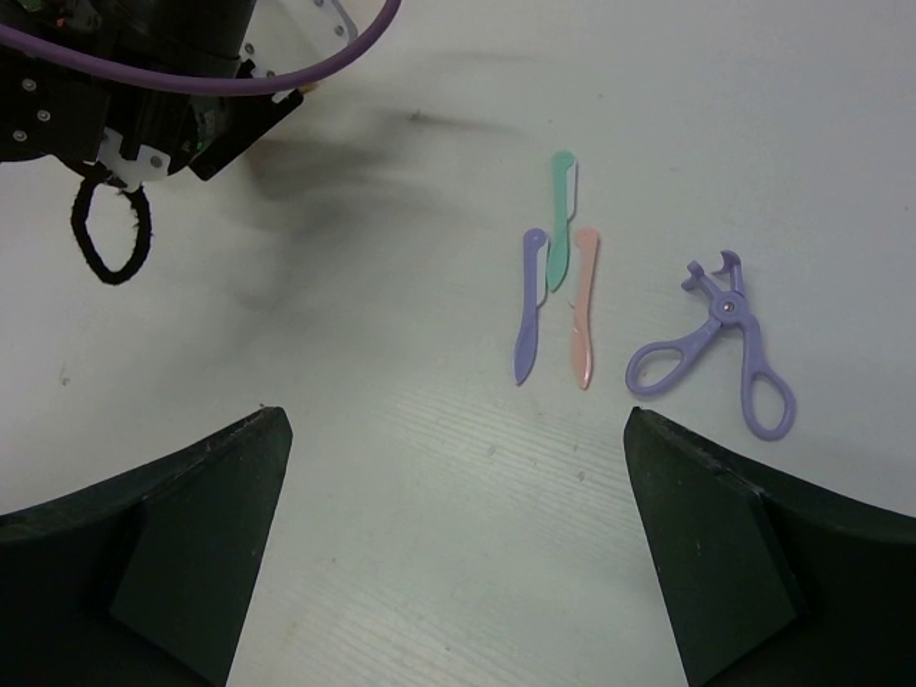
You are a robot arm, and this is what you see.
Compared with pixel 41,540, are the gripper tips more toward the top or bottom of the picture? top
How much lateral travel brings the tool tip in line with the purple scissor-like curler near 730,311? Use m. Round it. 0.15 right
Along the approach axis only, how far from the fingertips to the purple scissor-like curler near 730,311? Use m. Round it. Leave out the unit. 0.13
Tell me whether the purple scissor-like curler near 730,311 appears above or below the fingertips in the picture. above
